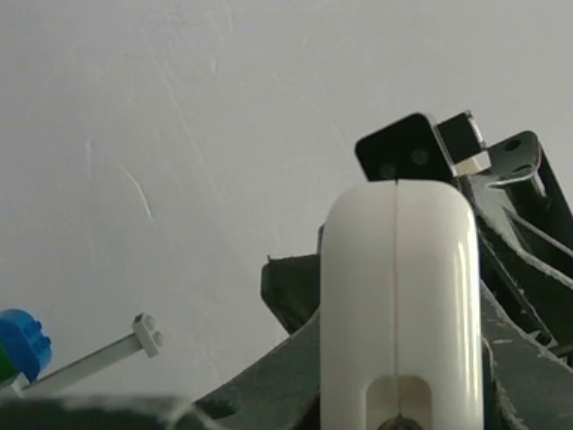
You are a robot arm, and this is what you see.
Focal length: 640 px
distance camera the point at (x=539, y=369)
8.8 cm
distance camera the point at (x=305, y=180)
70.3 cm
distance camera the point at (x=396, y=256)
7.9 cm
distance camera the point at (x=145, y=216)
70.2 cm
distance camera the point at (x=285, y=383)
9.0 cm
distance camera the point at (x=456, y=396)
7.3 cm
